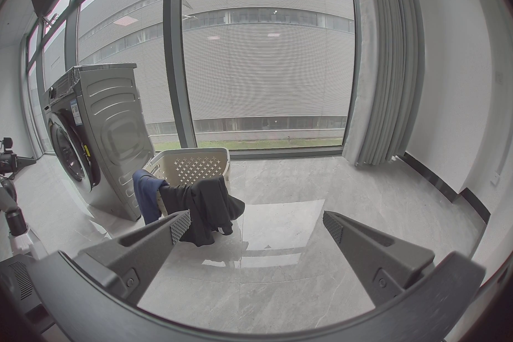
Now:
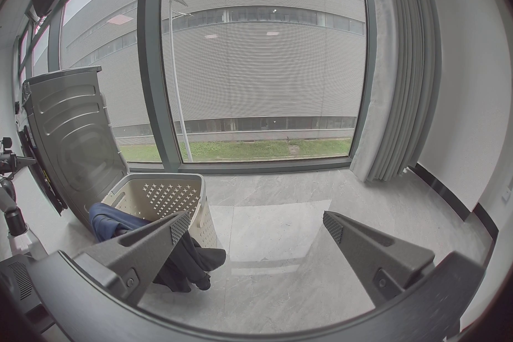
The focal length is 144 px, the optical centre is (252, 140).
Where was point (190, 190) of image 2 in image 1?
[215, 162]
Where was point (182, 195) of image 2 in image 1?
[207, 166]
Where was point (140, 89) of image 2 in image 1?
[163, 86]
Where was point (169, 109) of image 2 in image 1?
[188, 103]
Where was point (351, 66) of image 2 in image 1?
[342, 68]
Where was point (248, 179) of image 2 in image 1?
[255, 163]
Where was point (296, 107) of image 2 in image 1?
[296, 103]
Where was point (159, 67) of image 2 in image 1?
[181, 67]
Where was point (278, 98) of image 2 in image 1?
[280, 94]
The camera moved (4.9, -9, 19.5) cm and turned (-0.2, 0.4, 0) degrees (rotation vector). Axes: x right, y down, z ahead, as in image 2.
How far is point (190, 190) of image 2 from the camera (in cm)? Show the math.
Same point in image 1: (215, 162)
Lens distortion: too large to triangulate
Depth ≈ 52.3 cm
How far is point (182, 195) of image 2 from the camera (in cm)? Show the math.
Same point in image 1: (207, 166)
Lens distortion: too large to triangulate
Depth ≈ 53.2 cm
